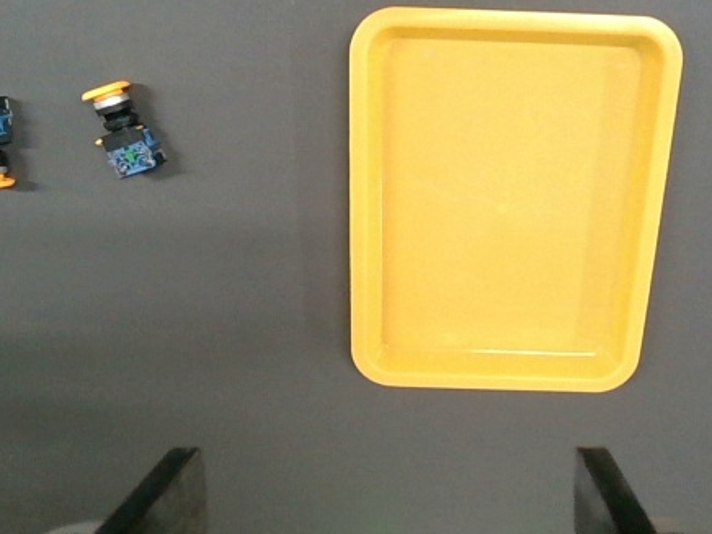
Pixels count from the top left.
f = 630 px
Q: depth check: the surface at (x=193, y=124) beyond the surface at (x=22, y=378)?
A: no
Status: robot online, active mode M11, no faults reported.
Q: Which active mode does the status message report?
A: M11
Q: How far back from the lens is the yellow tray at (x=515, y=15) (metres)?
A: 0.481
Q: Find the distance between the surface at (x=22, y=378) and the surface at (x=423, y=208). Report lengths in metres.
A: 0.441
Q: Depth reading at the surface at (x=650, y=420) (metres)?
A: 0.608
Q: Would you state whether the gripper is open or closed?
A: The gripper is open.
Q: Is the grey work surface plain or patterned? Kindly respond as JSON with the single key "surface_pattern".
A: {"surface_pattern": "plain"}
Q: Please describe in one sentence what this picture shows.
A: The picture shows an empty yellow tray on a plain grey surface, with two small blue and black components with orange-yellow caps to its left, one of them cut off by the edge of the frame, and two dark gripper fingers at the bottom.
